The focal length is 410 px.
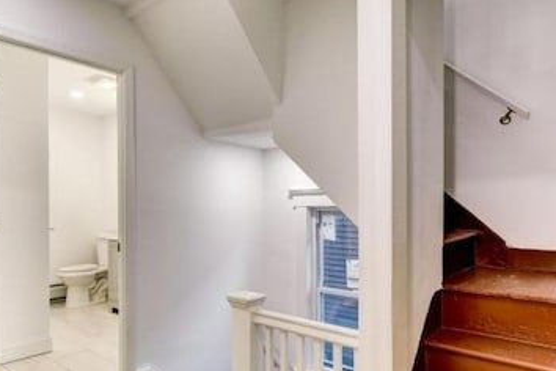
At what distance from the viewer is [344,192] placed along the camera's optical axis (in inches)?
102

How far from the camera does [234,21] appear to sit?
7.86ft

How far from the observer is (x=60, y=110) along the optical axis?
16.2 feet

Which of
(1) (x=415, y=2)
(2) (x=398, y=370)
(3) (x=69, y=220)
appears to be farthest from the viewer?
(3) (x=69, y=220)

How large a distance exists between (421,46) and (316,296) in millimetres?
2602

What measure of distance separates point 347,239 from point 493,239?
1360 mm

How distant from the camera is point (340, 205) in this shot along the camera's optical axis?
8.56ft

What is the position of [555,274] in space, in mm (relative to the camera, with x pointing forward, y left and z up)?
(2441, -1419, -482)

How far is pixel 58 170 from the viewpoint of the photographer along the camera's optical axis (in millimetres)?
4882

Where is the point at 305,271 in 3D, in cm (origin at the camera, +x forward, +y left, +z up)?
(385, -22, -80)

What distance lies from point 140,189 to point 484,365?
203 cm

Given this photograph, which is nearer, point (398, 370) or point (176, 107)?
point (398, 370)

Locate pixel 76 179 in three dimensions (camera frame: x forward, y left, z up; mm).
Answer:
(5087, 2729, 74)

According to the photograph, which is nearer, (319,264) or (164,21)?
(164,21)

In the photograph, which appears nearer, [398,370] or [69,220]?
[398,370]

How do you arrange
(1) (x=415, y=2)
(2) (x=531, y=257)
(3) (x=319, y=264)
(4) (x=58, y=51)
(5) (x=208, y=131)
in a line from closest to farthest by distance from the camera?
(1) (x=415, y=2)
(4) (x=58, y=51)
(2) (x=531, y=257)
(5) (x=208, y=131)
(3) (x=319, y=264)

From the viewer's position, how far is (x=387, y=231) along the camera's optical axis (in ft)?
5.01

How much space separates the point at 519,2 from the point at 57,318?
468 centimetres

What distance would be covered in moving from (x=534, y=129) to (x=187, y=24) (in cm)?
210

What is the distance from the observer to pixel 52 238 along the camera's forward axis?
478 centimetres

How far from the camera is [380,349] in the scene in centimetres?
152

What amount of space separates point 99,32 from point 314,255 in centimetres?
262

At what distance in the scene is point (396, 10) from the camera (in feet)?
5.21
